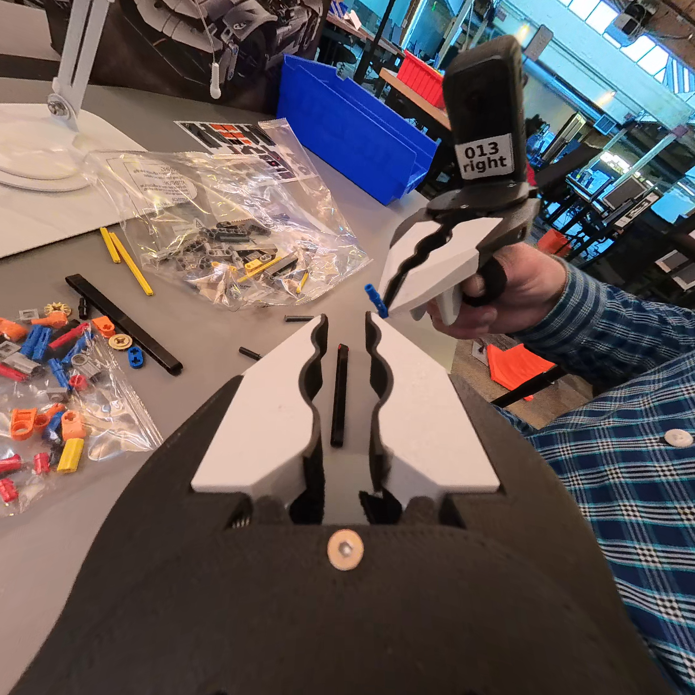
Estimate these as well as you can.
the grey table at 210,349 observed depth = 0.229 metres
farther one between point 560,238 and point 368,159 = point 560,238
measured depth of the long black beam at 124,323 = 0.203 metres
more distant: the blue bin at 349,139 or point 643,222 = point 643,222
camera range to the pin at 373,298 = 0.155 metres
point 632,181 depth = 3.296 metres
